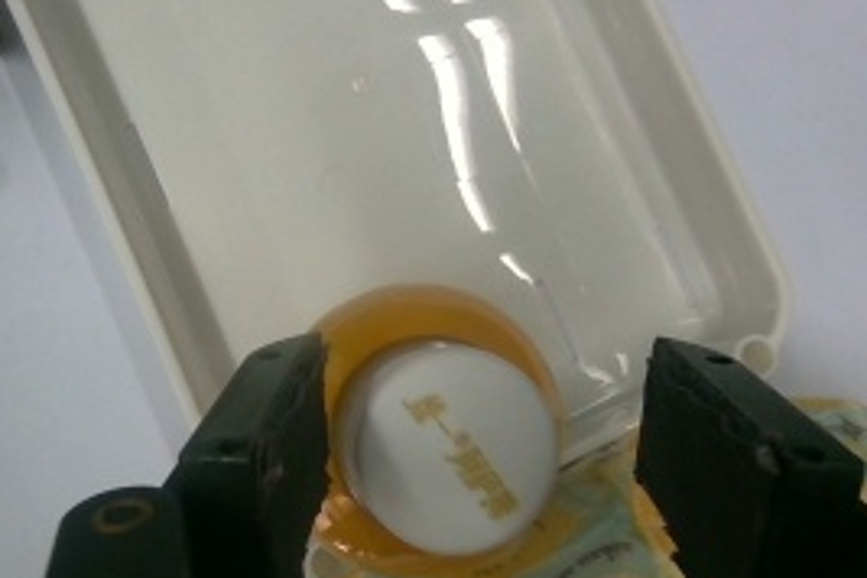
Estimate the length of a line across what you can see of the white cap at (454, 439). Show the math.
Real span ≈ 3.9 cm
Endpoints: (377, 517), (522, 372)
Span in pixels = sqrt((522 - 377)^2 + (517 - 372)^2) = 205 px
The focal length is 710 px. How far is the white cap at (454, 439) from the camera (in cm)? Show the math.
Distance from the camera = focal length * real span / span in pixels = 710 * 3.9 / 205 = 13.5 cm
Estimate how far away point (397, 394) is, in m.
0.131
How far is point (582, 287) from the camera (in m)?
0.273
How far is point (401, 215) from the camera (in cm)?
26.8
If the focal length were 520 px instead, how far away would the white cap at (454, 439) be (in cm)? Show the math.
Distance from the camera = focal length * real span / span in pixels = 520 * 3.9 / 205 = 9.9 cm
